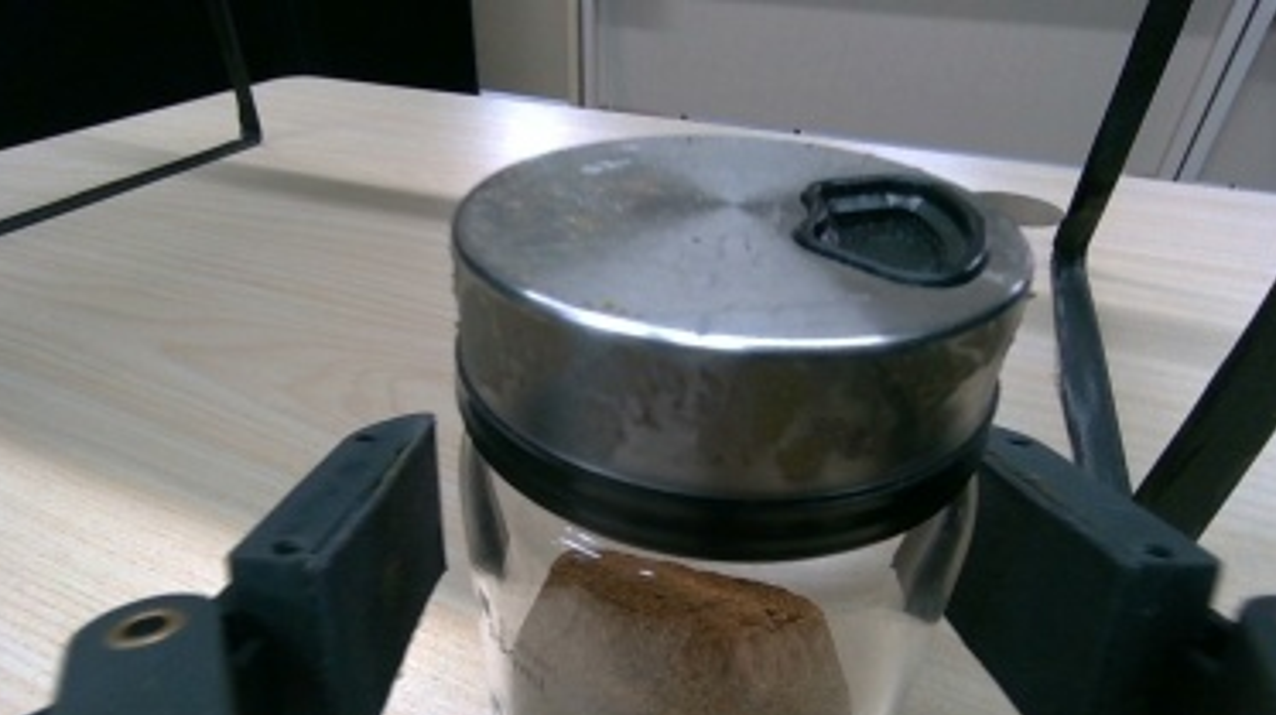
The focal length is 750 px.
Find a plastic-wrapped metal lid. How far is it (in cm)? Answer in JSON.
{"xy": [740, 295], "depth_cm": 5.1}
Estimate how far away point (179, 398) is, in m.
0.233
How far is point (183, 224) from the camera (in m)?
0.351
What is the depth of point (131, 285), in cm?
29.8
